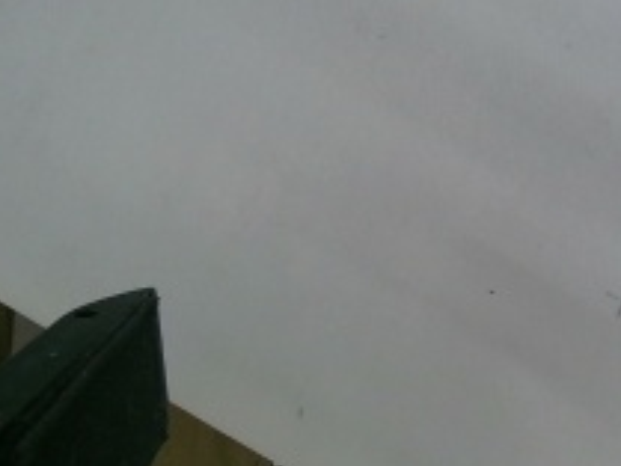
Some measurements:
I'm trying to figure out if the point at column 13, row 206 or the point at column 447, row 1 is closer to the camera. Which? Format: JSON
=> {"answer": "point at column 447, row 1"}
Is the separation between the sheet at pixel column 423, row 149 and the camera under 0.47 m? Format: JSON
=> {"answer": true}
Would you say the point at column 129, row 250 is behind the point at column 485, row 360, depth-wise, from the camera's view? Format: JSON
=> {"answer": true}
depth of the point at column 349, row 78
Report lengths in m. Format: JSON
=> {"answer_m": 0.216}
i need the depth for the point at column 456, row 28
Report lengths in m. Format: JSON
=> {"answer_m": 0.209}
I want to know how far the sheet at pixel column 423, row 149 is from the point at column 13, row 206. Report lengths in m. Format: JSON
=> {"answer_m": 0.147}
What's the camera depth reading for the point at column 569, row 197? Report lengths in m. Format: JSON
=> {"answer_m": 0.197}
